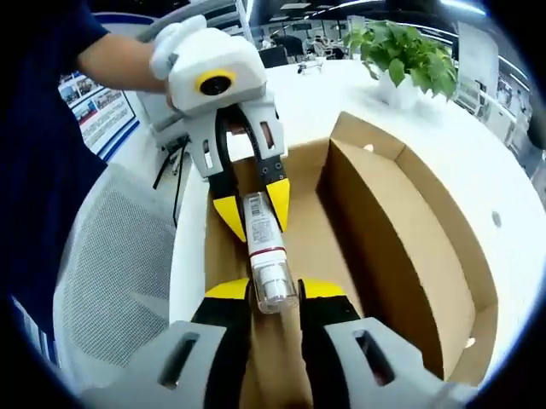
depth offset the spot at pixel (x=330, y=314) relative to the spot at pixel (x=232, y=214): -92 mm.
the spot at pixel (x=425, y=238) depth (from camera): 126 mm.
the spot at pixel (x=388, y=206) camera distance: 136 mm.
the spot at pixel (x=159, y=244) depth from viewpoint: 272 mm.
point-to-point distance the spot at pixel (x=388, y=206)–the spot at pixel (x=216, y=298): 150 mm.
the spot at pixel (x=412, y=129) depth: 334 mm.
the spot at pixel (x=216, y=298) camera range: 79 mm.
